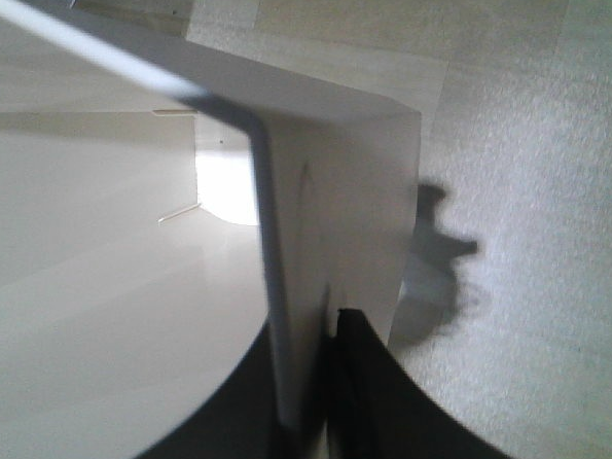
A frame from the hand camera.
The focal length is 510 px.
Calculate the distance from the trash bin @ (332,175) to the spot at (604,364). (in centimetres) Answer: 76.6 cm.
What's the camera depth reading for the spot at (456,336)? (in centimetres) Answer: 76.9 cm.
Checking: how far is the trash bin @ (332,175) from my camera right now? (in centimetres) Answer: 9.6 cm.
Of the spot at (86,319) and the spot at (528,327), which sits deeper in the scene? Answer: The spot at (528,327).
